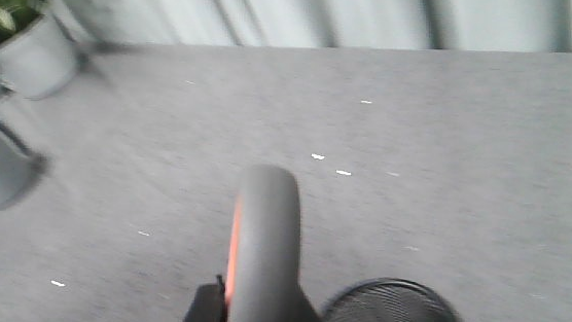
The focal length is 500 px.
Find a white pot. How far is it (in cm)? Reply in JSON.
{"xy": [37, 60], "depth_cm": 99.4}
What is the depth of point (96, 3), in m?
1.026
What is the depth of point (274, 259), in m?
0.078
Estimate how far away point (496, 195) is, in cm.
43.6
